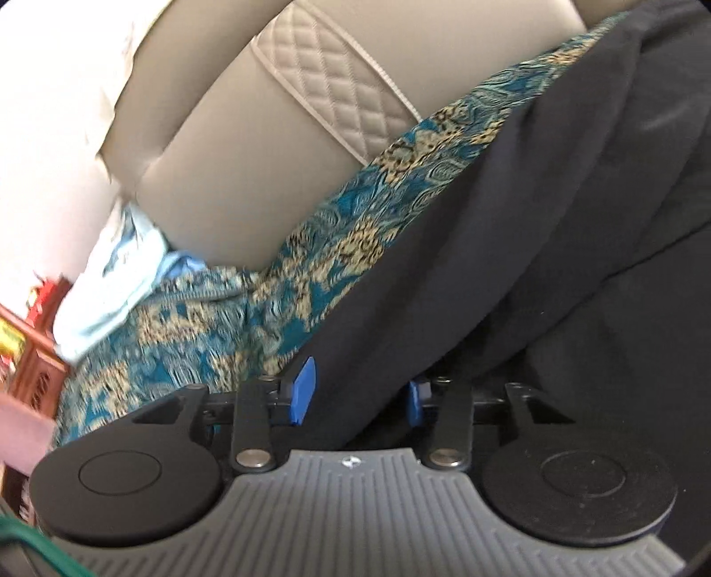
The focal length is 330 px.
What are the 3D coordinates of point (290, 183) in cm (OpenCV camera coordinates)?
(-7.7, -12.3, 40.0)

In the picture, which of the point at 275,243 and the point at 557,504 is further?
the point at 275,243

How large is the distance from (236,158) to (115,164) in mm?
260

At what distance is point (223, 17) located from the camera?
30.3cm

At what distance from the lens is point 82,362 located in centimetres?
41.1

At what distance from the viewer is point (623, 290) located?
0.362 ft

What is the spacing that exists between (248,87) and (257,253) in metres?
0.236

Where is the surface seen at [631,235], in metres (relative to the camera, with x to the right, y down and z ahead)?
(0.130, -0.022, 0.113)

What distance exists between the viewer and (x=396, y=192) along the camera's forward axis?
1.033 feet

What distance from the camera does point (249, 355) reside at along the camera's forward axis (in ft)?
1.198

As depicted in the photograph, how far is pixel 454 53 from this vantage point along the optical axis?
0.296 m

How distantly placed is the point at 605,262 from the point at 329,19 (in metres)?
0.361

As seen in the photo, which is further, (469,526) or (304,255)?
(304,255)

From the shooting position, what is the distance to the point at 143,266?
45.3 cm

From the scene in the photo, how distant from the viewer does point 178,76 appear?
0.349 meters

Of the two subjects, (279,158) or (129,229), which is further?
(129,229)

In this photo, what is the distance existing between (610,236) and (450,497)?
0.459 feet

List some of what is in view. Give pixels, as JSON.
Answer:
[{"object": "black pants", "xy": [578, 213]}]
